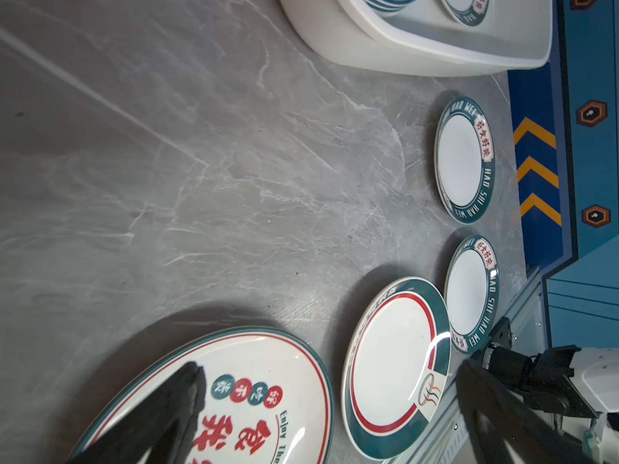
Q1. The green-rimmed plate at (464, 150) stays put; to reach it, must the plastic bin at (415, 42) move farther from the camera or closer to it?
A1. farther

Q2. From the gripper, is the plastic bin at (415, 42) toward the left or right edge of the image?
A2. right

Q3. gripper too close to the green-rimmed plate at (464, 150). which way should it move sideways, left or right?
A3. left

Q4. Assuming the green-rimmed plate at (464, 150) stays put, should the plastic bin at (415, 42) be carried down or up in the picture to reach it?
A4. down

